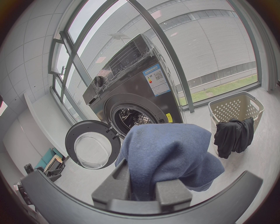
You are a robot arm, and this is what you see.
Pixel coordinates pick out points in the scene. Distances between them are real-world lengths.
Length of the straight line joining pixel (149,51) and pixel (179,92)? 90.6 centimeters.
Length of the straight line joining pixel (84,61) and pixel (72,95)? 158.6 centimeters.
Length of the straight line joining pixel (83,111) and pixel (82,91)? 96.5 centimeters.
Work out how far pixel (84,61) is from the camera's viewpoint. 115.0 centimeters.
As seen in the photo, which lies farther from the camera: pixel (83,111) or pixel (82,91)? Pixel (83,111).
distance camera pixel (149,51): 20.2 centimeters.
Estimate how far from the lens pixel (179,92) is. 94.8 centimeters.
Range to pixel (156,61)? 22.4 centimeters.
